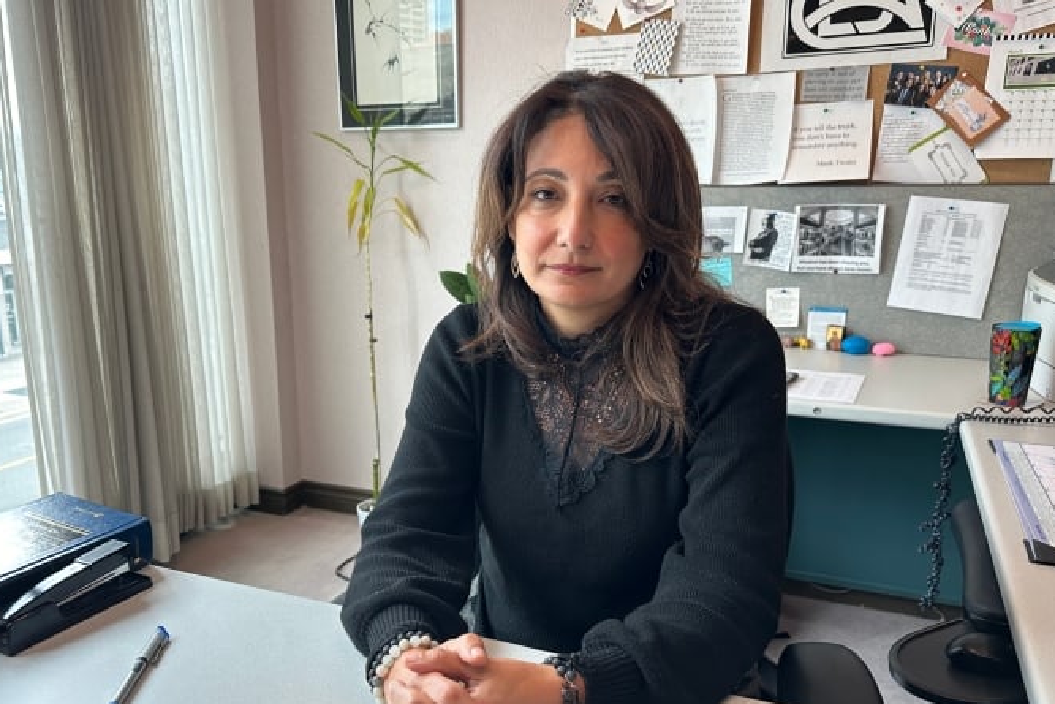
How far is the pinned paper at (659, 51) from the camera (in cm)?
238.3
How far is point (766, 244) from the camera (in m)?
2.385
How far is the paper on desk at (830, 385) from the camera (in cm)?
196.9
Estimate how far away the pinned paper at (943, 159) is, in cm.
217.0
